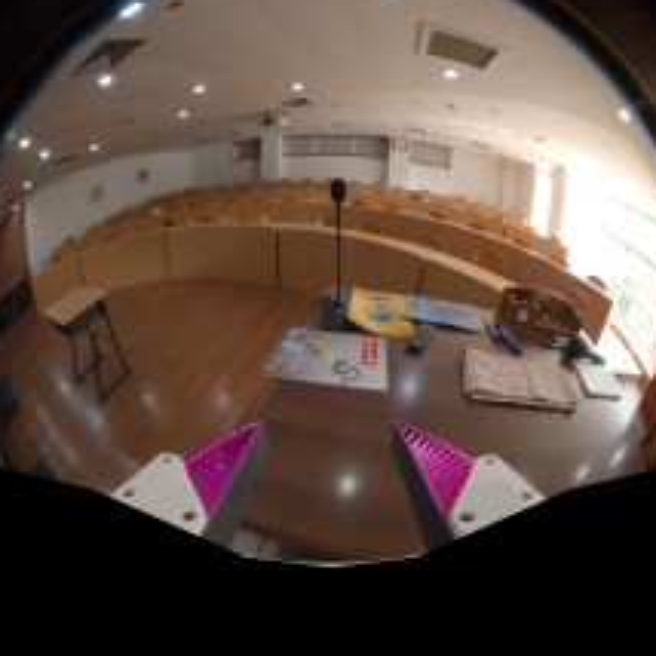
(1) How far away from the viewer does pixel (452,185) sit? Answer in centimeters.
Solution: Maybe 582.8 cm.
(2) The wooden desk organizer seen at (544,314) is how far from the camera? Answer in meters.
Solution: I'd estimate 0.827 m.
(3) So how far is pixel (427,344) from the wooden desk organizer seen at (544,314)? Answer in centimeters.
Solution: My estimate is 62.2 cm.
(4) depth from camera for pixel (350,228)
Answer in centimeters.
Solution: 360.3 cm, roughly.
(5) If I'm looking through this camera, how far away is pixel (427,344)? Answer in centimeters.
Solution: Looks like 71.9 cm.
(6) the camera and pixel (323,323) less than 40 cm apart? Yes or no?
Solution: No
